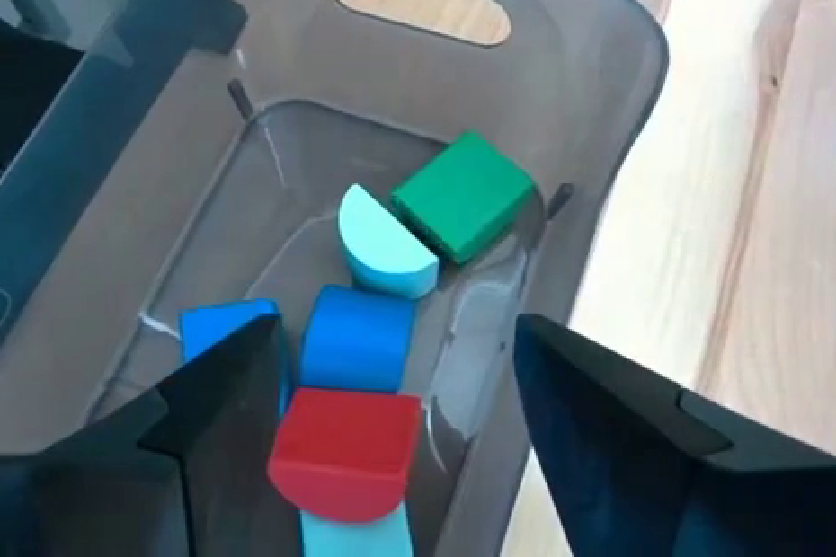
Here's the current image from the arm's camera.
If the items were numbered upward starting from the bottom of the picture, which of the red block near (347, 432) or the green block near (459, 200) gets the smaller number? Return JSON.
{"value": "the red block"}
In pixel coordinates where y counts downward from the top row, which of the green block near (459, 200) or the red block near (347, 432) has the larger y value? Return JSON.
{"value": "the red block"}
